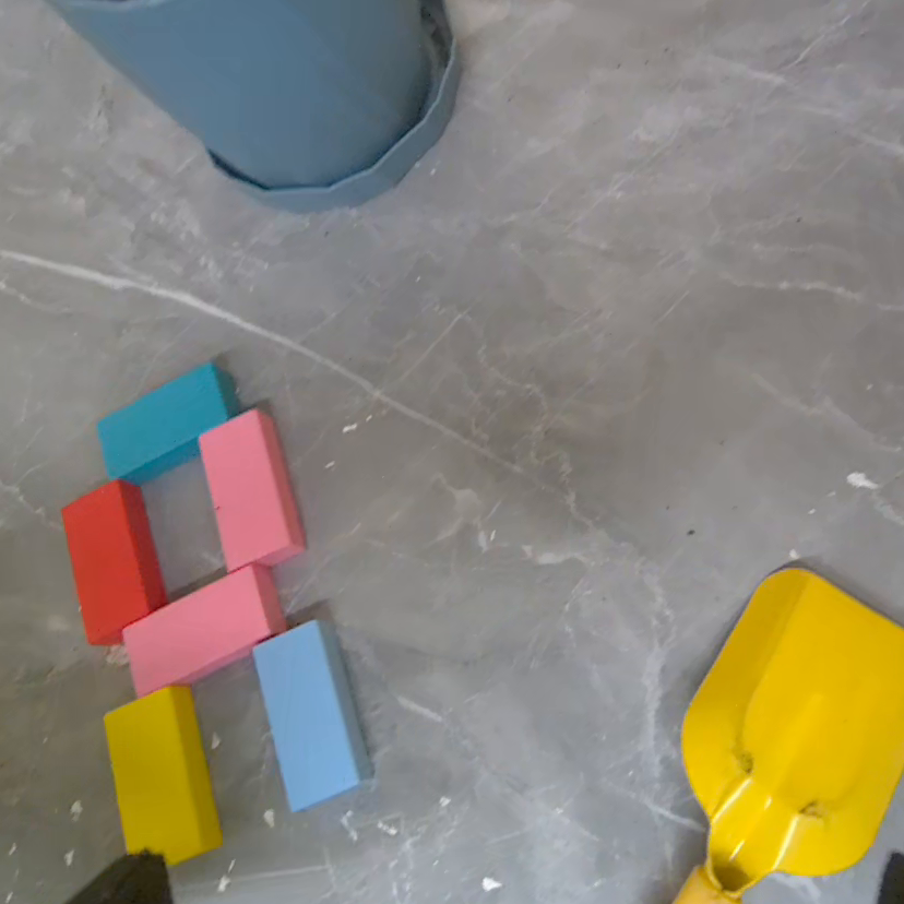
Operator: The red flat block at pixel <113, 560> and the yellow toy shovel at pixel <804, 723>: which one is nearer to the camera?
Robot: yellow toy shovel
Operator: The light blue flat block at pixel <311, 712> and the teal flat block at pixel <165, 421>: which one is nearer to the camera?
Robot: light blue flat block
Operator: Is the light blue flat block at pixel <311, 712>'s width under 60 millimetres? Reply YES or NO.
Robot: YES
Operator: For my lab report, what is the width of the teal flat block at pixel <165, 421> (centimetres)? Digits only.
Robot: 3.4
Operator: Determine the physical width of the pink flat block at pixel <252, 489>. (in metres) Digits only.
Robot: 0.035
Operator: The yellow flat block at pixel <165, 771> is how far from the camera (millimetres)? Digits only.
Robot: 287
